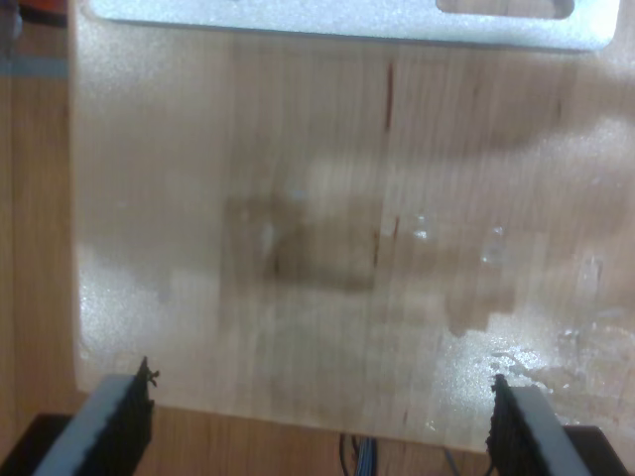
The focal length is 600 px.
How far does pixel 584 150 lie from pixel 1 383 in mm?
876

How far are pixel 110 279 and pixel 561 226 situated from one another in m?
0.123

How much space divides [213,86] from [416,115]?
0.051 metres

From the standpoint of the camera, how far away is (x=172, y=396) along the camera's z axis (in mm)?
180

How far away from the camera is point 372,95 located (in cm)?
14.9

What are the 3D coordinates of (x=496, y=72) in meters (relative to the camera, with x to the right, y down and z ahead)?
(0.041, -0.039, 0.144)

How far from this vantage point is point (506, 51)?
0.142 meters

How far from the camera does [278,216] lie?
0.526 ft

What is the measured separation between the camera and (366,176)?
0.154 metres

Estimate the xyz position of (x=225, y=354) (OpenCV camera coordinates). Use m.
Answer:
(-0.028, 0.034, 0.174)

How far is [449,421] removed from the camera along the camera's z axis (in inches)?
6.79

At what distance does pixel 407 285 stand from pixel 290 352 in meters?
0.039

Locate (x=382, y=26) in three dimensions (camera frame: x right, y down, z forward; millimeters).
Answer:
(13, -49, 141)

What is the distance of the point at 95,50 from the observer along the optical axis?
0.154 metres

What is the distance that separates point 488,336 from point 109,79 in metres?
0.120

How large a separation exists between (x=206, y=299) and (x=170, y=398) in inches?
1.35

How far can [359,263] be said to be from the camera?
16.1cm

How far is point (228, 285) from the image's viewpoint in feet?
0.551
